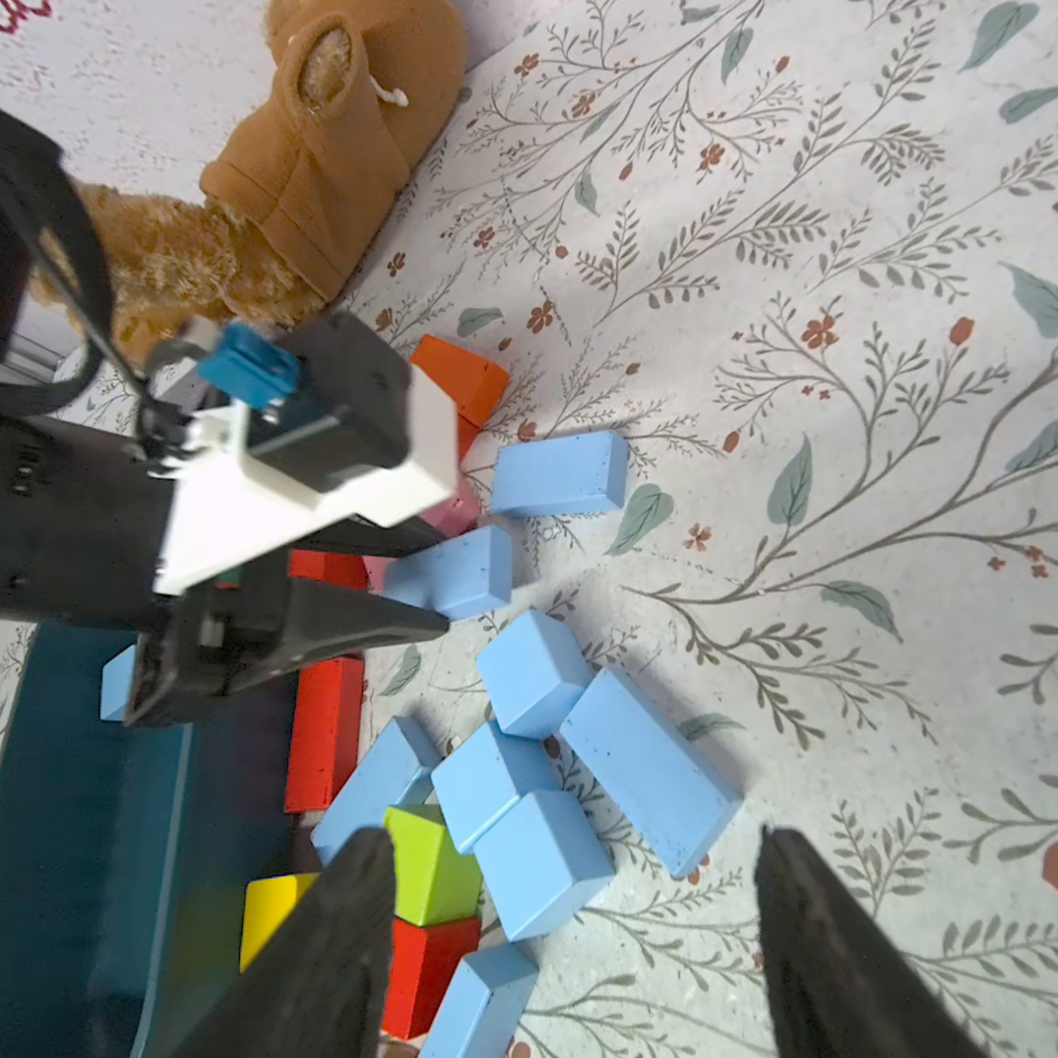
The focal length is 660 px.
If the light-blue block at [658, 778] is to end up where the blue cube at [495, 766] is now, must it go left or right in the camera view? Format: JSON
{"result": "left"}
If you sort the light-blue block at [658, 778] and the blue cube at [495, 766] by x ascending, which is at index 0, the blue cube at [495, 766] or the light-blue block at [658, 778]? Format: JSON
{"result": "the blue cube"}
